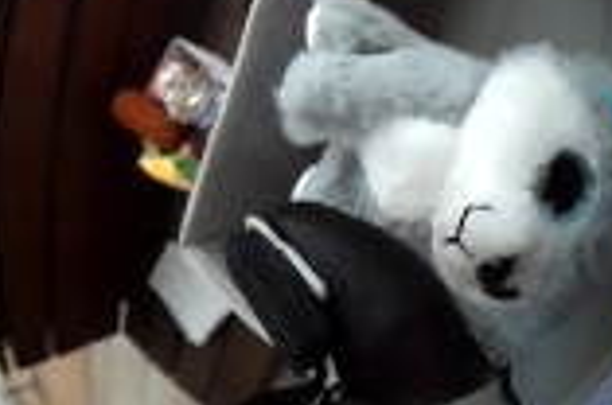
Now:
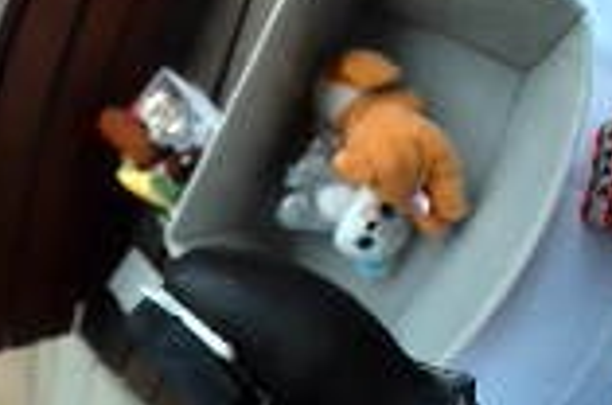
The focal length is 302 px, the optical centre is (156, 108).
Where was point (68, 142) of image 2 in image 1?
[84, 135]
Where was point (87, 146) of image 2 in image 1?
[103, 136]
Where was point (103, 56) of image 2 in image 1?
[109, 38]
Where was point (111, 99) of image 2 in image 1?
[122, 81]
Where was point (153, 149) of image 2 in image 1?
[174, 129]
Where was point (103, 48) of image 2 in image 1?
[107, 29]
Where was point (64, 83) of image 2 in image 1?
[70, 73]
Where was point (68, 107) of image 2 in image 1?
[78, 97]
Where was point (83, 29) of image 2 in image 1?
[83, 11]
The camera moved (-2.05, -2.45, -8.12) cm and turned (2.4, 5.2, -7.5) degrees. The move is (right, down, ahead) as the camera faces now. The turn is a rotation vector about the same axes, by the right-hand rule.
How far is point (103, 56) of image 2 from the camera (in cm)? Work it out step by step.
Same point in image 1: (109, 38)
Lens distortion: small
Without the rotation = (109, 38) rotated by (-2.4, -5.2, 7.5) degrees = (90, 43)
Disparity in x = 90 - 103 = -13 px
Pixels from centre = 90 - 156 = -66 px
Depth = (focal length × move right - pixels from centre × move ahead) / disparity = (302 × (-2.05) - (-66) × (-8.12)) / (-13) = (-619.1 - 535.92) / (-13) = -1155.02 / (-13) = 88.8 cm
